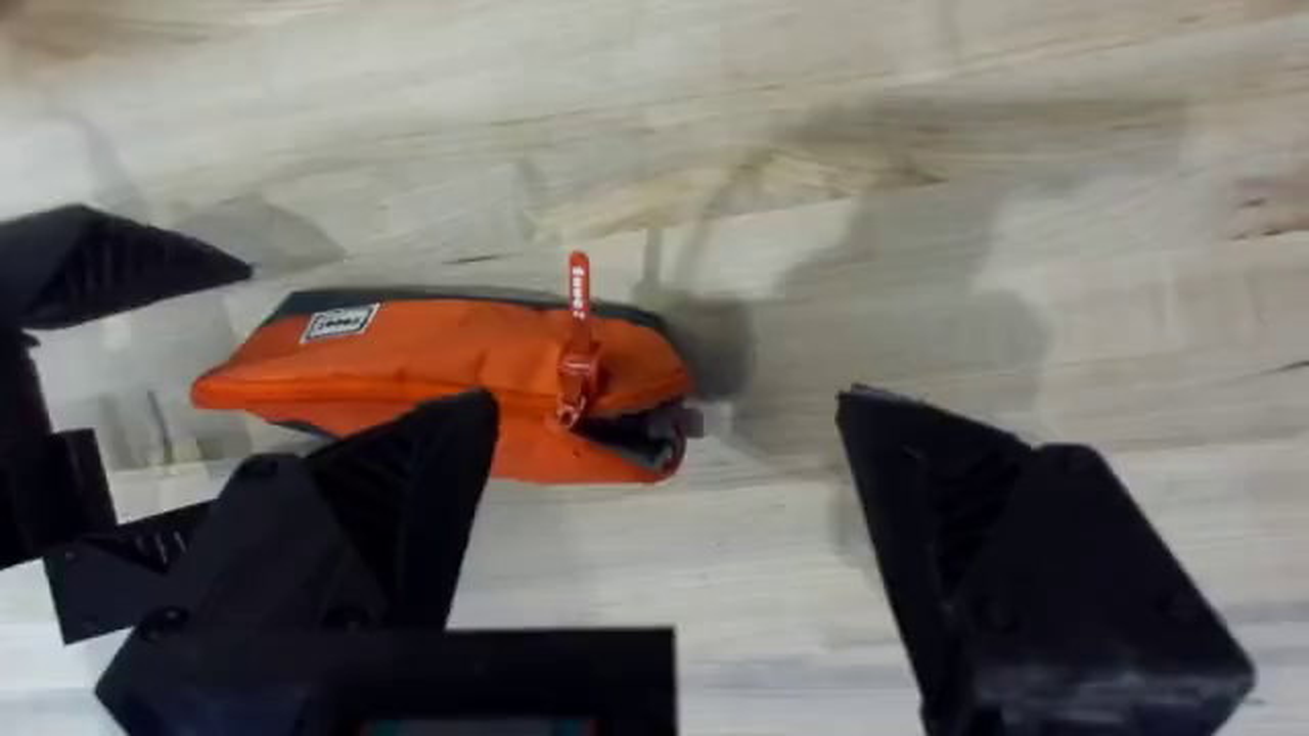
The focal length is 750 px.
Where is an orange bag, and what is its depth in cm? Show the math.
Location: (356, 350)
Endpoints: (215, 368), (686, 368)
Apparent size = 686 - 215 = 471 px
Real size: about 20.5 cm
Distance from the camera = focal length * real size / apparent size = 750 * 20.5 / 471 = 32.6 cm
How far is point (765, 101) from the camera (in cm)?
35.5
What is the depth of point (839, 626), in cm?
38.4
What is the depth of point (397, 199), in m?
0.395
